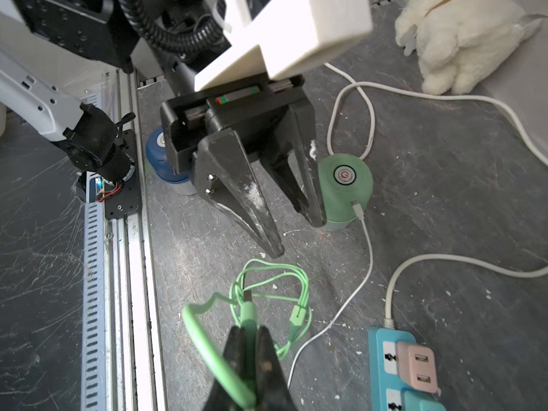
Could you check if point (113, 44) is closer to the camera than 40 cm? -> Yes.
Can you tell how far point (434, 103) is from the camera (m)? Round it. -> 0.49
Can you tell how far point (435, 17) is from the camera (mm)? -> 448
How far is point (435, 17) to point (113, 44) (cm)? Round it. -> 55
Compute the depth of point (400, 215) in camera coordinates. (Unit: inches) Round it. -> 16
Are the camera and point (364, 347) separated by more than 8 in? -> Yes.
